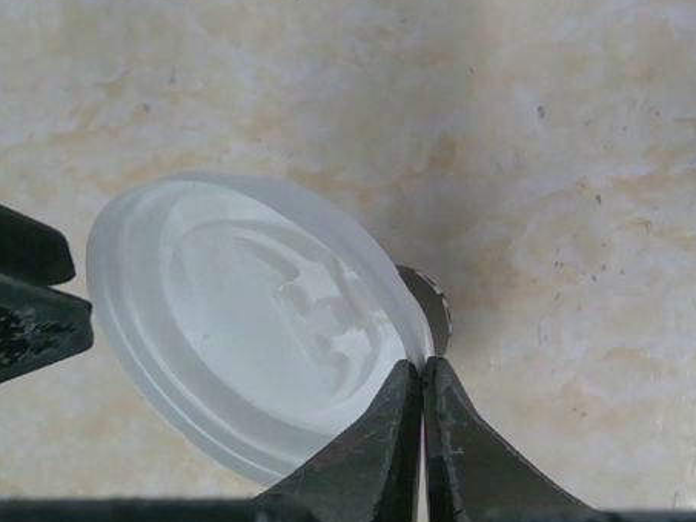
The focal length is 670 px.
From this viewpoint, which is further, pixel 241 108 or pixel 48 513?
pixel 241 108

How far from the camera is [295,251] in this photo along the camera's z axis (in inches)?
6.10

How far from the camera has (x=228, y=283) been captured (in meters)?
0.170

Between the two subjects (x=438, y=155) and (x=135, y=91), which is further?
(x=135, y=91)

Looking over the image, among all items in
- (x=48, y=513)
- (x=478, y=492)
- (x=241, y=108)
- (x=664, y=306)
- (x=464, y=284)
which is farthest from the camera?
(x=241, y=108)

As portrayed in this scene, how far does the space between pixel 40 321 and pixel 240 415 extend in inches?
2.46

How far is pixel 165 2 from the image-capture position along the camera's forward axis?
423mm

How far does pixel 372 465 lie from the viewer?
86mm

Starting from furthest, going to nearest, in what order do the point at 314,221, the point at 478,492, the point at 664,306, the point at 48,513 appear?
the point at 664,306, the point at 314,221, the point at 478,492, the point at 48,513

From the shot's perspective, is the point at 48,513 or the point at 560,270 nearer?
the point at 48,513

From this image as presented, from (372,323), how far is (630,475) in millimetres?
263

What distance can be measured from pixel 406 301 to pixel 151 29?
33.9cm

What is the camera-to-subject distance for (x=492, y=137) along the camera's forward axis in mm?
361

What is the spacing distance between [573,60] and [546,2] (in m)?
0.035

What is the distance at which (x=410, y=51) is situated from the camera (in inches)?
14.69

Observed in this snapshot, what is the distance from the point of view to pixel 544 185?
0.352 metres

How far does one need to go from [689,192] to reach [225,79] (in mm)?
274

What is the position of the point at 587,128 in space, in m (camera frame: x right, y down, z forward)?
(0.128, -0.071, 0.343)

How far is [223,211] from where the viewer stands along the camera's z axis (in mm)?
157

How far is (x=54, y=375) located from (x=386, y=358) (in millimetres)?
376

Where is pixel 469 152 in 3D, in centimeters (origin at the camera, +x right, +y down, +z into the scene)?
(6.8, -6.0, 36.6)

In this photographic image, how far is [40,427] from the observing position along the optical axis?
1.570 feet

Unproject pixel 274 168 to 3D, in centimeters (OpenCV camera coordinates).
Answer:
(-4.2, -5.5, 40.6)
